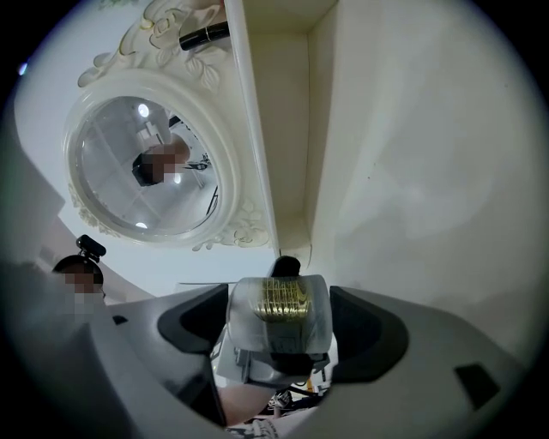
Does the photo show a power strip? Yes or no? No.
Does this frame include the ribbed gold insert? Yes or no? Yes.
